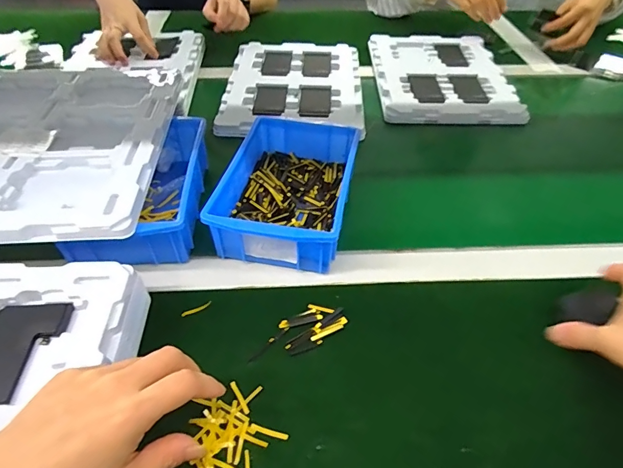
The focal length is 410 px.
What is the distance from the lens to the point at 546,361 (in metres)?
0.35

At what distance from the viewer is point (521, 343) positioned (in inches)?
14.46

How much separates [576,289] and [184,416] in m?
0.37

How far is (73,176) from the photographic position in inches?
16.25

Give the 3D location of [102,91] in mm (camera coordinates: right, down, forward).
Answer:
(-289, -198, 567)

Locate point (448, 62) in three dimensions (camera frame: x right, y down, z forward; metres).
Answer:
(0.249, -0.312, 0.744)

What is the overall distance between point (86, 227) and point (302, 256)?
0.20 meters

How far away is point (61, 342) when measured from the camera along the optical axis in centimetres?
31.6

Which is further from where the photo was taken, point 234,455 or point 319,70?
point 319,70

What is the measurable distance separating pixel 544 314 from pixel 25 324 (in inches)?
17.79

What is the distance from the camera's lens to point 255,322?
38.2cm

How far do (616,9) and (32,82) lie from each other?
1.05 m

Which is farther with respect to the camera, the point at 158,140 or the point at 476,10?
the point at 476,10

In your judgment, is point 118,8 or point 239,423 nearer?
point 239,423

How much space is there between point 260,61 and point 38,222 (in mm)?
492

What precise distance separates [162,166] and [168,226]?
0.541ft

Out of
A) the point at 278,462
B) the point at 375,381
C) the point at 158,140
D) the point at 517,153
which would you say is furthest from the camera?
the point at 517,153

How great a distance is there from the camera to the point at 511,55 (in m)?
0.84

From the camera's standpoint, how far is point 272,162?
20.82 inches

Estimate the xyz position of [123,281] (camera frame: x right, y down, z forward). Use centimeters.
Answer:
(-16.0, 4.1, 34.9)

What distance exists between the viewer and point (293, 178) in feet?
1.66

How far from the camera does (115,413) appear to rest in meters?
0.23

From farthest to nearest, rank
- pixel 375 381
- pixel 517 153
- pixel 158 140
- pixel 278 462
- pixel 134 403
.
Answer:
pixel 517 153, pixel 158 140, pixel 375 381, pixel 278 462, pixel 134 403
